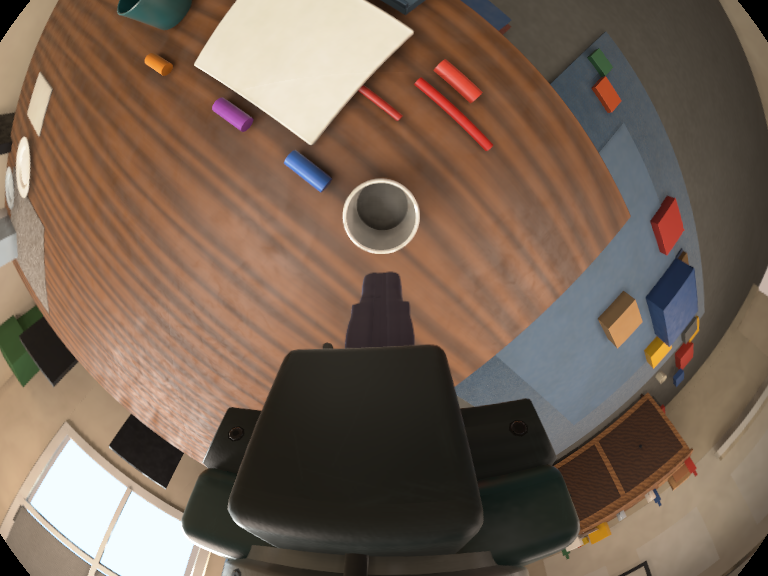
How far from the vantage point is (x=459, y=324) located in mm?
475

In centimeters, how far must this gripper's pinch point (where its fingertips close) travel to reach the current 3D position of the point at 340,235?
26.1

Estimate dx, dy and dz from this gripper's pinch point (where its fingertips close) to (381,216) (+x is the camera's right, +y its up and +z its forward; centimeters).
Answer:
(-0.3, 10.2, 22.2)

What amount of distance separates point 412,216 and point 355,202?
88 millimetres

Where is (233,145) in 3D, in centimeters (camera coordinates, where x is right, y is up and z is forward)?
(-23.5, 22.2, 34.4)

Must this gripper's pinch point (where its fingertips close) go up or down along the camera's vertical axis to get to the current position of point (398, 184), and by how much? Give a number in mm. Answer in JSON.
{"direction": "up", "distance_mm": 110}

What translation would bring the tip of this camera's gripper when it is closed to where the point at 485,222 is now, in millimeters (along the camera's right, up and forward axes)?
(158, 99, 228)

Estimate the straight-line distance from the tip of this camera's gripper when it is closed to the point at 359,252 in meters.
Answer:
0.260

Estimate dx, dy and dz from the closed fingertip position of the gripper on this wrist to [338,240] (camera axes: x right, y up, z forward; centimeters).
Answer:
(-6.9, 7.1, 24.4)

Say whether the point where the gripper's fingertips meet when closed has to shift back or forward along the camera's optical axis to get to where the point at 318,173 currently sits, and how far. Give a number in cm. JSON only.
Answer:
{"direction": "forward", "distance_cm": 18.0}

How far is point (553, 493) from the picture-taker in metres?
0.035

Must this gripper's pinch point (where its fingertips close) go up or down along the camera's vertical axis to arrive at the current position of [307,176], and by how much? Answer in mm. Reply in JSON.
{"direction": "up", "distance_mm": 151}

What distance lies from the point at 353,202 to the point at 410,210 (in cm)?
7.5

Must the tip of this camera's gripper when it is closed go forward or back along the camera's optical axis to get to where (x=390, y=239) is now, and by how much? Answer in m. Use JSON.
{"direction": "forward", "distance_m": 0.181}

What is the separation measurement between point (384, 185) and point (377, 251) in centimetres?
11.8

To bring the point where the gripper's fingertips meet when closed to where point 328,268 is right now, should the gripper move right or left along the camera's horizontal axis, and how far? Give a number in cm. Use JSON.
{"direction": "left", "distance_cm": 8.8}

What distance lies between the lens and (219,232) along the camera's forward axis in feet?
1.327

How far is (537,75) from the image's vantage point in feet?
0.947

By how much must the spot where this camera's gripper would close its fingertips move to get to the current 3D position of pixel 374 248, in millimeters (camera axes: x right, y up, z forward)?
(-10, 44, 151)

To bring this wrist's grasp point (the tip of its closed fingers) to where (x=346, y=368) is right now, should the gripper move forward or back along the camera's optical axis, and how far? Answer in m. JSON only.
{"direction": "back", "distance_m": 0.123}
